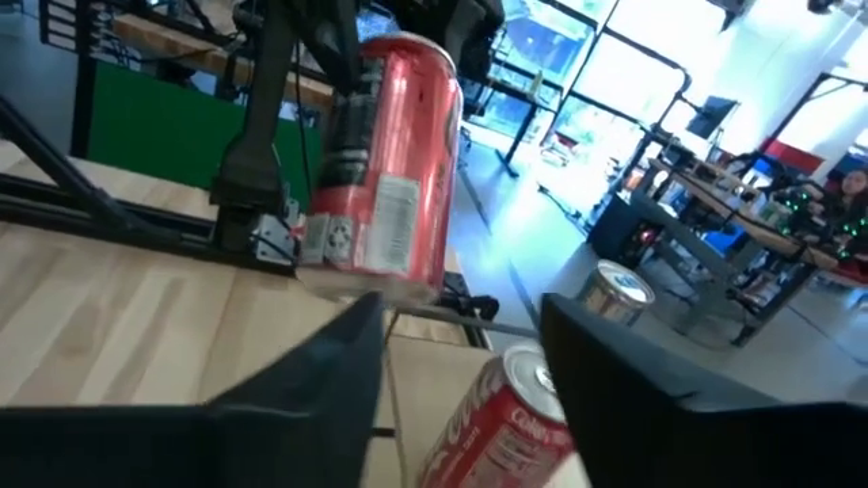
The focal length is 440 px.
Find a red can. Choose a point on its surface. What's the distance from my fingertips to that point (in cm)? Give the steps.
Where the fingertips would meet: at (474, 315), depth ~ 10.9 cm
Red can: at (377, 221), depth ~ 18.5 cm
Ahead = object depth - fingertip depth = 18.5 - 10.9 = 7.6 cm
Right of the fingertips ~ -3.3 cm
Down from the fingertips ~ -2.6 cm
Distance = sqrt(ahead**2 + right**2 + down**2) = sqrt(7.6**2 + (-3.3)**2 + (-2.6)**2) = 8.7 cm
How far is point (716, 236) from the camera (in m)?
3.359
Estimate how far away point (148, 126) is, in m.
1.465
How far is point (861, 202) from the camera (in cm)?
266.0
